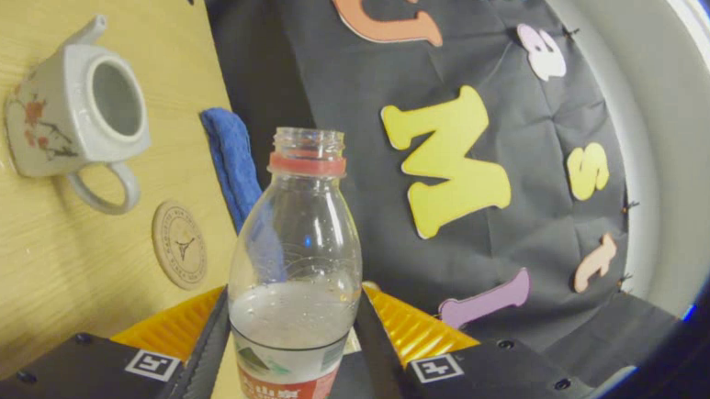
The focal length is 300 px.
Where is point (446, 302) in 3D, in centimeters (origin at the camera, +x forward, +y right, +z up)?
(70.5, 24.4, -29.1)

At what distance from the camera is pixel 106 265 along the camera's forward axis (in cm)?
13.0

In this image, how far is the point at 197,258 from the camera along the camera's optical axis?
25.3 centimetres

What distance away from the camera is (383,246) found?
71.2 centimetres

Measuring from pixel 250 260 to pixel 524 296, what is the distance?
2.800ft

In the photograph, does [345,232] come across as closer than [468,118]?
Yes

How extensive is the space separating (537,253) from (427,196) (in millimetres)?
412

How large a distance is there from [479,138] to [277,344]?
80.3 centimetres

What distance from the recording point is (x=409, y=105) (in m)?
0.752

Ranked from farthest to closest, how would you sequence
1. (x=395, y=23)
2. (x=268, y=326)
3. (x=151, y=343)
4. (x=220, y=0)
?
1. (x=395, y=23)
2. (x=220, y=0)
3. (x=268, y=326)
4. (x=151, y=343)

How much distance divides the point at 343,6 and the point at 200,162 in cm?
70.4

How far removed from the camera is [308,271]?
118mm

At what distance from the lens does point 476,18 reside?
83.3 cm

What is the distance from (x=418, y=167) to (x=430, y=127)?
0.422 feet

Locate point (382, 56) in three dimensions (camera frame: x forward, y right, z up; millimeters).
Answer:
(747, 94, 439)

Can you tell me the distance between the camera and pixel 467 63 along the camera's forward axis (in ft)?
2.624

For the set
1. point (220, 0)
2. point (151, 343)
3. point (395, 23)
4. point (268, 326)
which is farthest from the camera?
point (395, 23)

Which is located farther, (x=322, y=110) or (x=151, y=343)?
(x=322, y=110)

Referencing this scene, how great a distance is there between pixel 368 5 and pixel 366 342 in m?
0.946

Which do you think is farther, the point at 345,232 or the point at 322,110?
the point at 322,110

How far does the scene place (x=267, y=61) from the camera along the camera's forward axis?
674mm

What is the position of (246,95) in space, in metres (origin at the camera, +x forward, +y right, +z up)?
(0.670, -0.258, 0.292)

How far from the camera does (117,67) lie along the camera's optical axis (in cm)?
9.0
